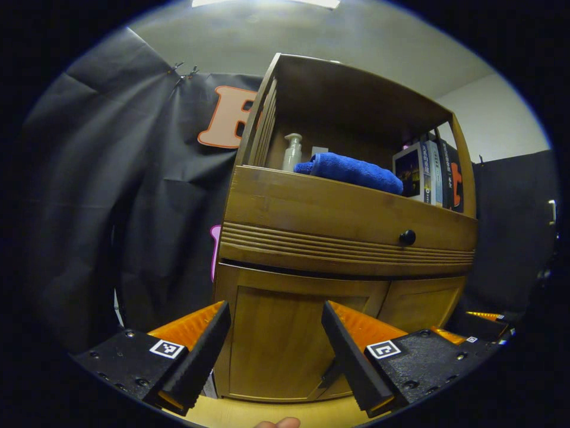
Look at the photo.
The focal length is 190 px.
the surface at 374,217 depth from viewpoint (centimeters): 24.0
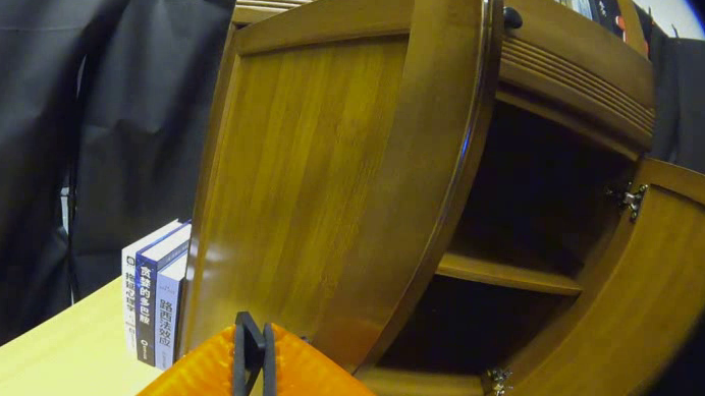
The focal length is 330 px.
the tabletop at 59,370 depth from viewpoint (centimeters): 27.2
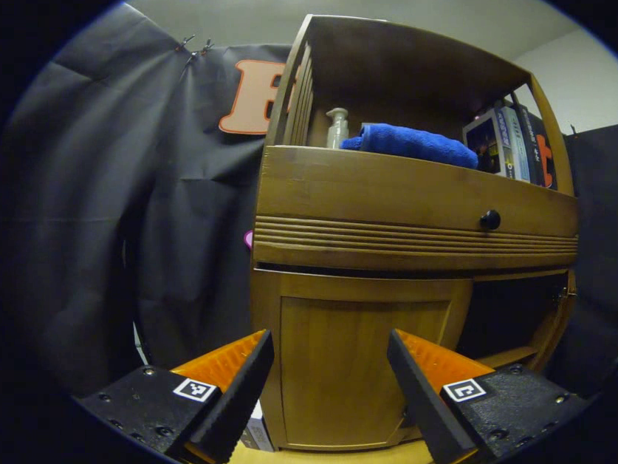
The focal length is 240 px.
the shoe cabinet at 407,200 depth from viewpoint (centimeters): 22.4
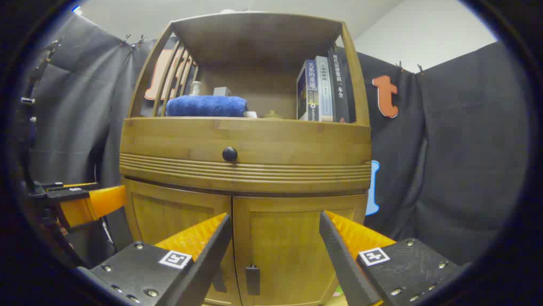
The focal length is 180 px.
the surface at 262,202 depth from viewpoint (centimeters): 30.1
